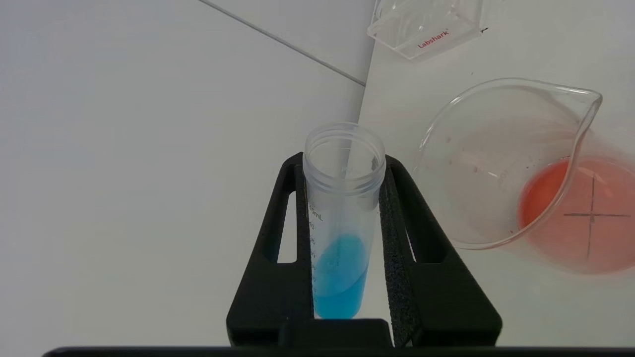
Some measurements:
The camera's distance to the surface at (255, 37) comes out to 39.1 cm.
Between the surface at (634, 118) and the surface at (30, 179), the one closer to the camera is the surface at (634, 118).
The surface at (343, 95) sits 45.5 cm from the camera.
Looking through the camera, the surface at (466, 308) is about 6.5 cm away.
The direct distance between the surface at (466, 308) and the surface at (437, 88) works out to 31.2 cm.
The surface at (155, 241) has a depth from the camera of 32.5 cm.
